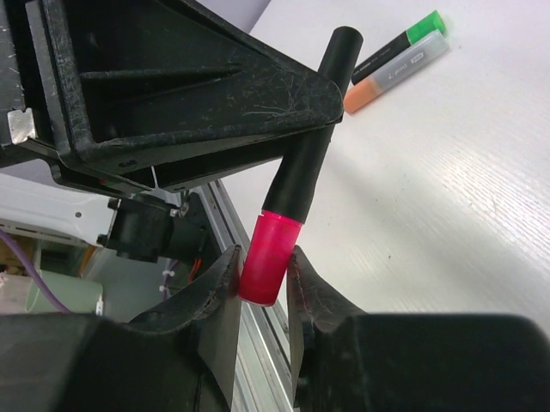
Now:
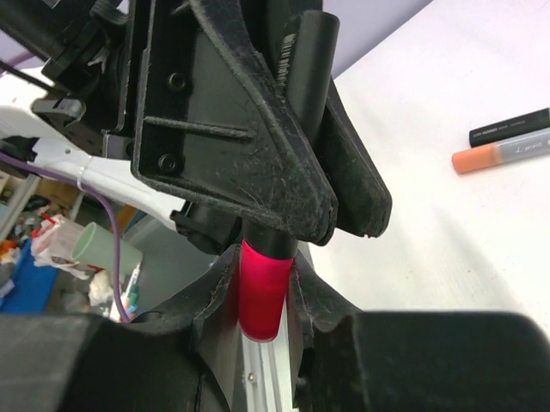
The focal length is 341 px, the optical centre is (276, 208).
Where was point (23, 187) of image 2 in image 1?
out of view
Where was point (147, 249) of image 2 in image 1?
[105, 279]
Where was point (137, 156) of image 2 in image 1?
moved
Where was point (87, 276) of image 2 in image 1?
hidden
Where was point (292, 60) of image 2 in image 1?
moved
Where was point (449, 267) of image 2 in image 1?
[360, 202]
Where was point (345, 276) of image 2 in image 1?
hidden
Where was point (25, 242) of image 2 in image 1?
out of view
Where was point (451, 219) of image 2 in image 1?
[353, 158]
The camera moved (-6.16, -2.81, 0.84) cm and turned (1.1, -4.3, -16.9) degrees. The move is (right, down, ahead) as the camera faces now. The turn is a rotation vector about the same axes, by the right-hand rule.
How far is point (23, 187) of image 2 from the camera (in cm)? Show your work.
In image 1: out of view, so can't triangulate
Depth: about 174.3 cm
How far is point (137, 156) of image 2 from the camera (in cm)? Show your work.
In image 1: it moved, so can't triangulate
Depth: about 11.7 cm
